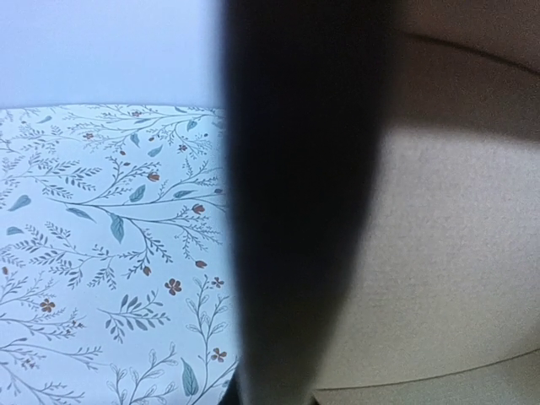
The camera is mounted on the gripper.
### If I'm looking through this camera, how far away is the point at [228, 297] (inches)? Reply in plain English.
10.9 in or so.

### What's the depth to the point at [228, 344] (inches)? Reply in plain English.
9.5 in, roughly.

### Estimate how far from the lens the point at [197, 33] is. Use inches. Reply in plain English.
15.2 in, roughly.

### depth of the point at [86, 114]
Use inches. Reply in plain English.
I'd estimate 15.0 in.

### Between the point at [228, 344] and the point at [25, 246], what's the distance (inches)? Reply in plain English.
9.1 in

